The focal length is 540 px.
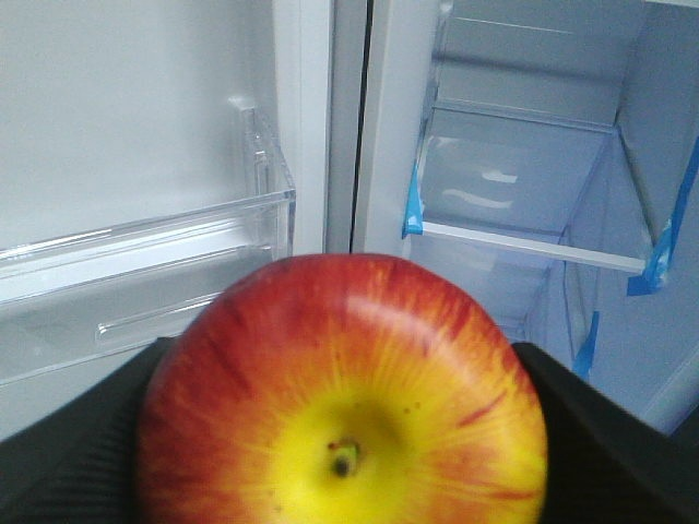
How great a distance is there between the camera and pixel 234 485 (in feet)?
0.263

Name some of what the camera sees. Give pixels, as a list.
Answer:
- clear bin [141, 263]

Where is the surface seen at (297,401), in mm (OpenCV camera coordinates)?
(-8, 24, 85)

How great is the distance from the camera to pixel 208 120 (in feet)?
0.963

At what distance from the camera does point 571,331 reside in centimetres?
77.9

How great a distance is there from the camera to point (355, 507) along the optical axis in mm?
84

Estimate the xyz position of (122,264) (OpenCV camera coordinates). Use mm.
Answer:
(-126, 10, 301)

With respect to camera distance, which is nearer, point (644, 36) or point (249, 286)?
point (249, 286)

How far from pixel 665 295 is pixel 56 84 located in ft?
1.822

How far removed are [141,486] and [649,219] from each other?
0.640 metres

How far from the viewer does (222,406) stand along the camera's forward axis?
3.29 inches

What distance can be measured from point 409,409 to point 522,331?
3.329 feet

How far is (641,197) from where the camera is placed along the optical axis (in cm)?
64.8

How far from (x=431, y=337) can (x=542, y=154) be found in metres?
0.812

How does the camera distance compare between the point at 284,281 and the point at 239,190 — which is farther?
the point at 239,190

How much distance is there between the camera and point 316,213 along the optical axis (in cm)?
36.1

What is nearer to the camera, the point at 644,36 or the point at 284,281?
the point at 284,281

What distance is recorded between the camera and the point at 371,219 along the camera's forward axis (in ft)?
1.499
